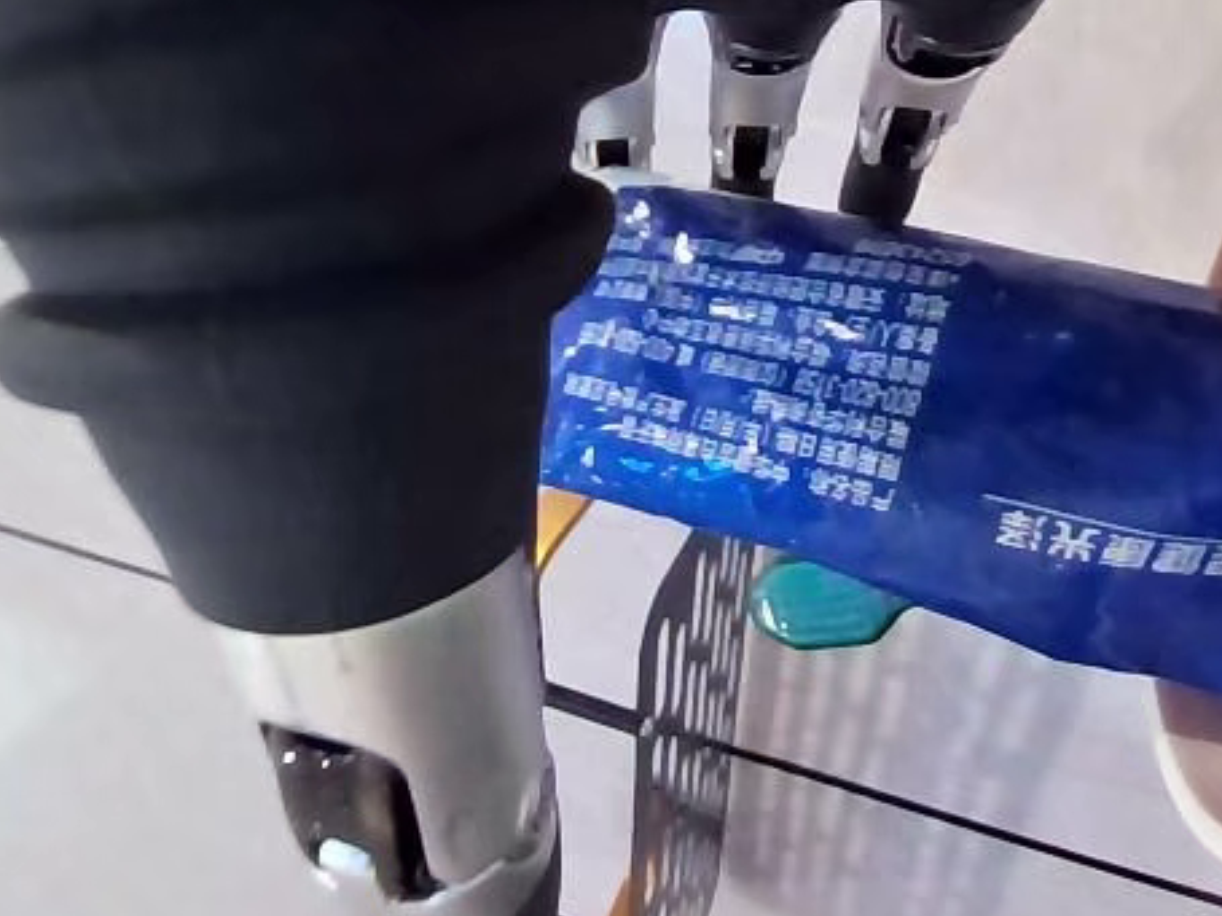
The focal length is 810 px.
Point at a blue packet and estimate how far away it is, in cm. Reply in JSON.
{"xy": [1132, 474], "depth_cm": 9.7}
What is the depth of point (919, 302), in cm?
11.1
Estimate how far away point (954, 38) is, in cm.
9.7
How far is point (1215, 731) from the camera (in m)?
0.109
